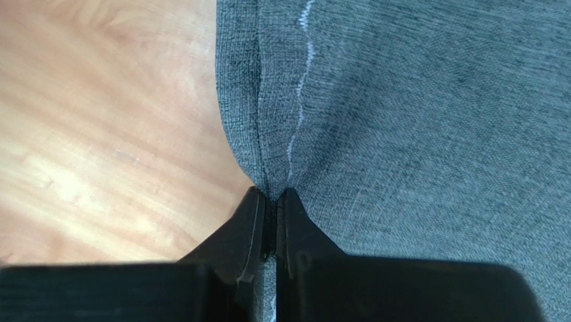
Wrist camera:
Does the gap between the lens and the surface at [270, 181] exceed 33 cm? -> Nope
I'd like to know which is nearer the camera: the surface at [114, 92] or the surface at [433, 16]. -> The surface at [433, 16]
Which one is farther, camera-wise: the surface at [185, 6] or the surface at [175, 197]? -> The surface at [175, 197]
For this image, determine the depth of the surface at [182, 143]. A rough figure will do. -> About 16 cm
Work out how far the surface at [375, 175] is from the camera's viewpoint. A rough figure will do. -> About 15 cm
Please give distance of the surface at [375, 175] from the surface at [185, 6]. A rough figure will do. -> About 10 cm
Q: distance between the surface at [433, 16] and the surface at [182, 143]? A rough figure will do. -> About 11 cm
